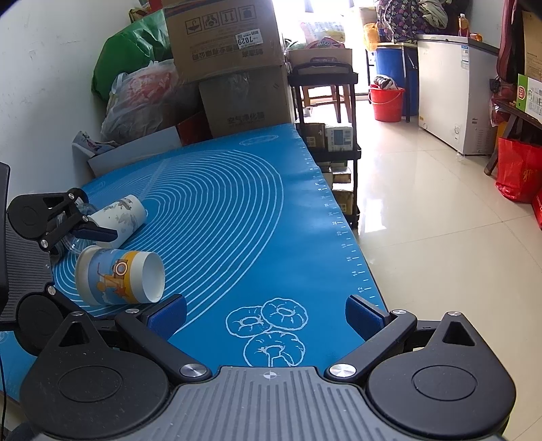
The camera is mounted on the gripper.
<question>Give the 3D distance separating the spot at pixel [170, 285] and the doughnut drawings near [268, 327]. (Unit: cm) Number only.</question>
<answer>12.6</answer>
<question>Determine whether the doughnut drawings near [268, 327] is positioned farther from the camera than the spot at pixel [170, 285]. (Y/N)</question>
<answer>N</answer>
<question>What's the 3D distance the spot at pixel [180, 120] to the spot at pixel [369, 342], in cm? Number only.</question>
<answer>80.5</answer>
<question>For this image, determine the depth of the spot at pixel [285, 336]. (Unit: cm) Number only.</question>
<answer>19.5</answer>
